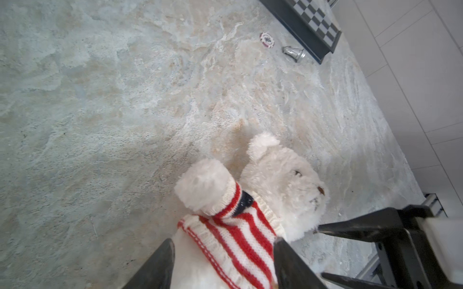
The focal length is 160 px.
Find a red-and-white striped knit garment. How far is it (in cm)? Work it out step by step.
Location: (235, 236)
Endpoints: (213, 266), (268, 221)
Apparent size = sqrt((268 - 213)^2 + (266 - 221)^2) = 71 px
Physical size: about 6.7 cm
Distance from the camera = focal length * physical size / apparent size = 160 * 6.7 / 71 = 15.1 cm
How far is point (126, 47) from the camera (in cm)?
25.0
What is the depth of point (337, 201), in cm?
33.9
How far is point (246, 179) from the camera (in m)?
0.21
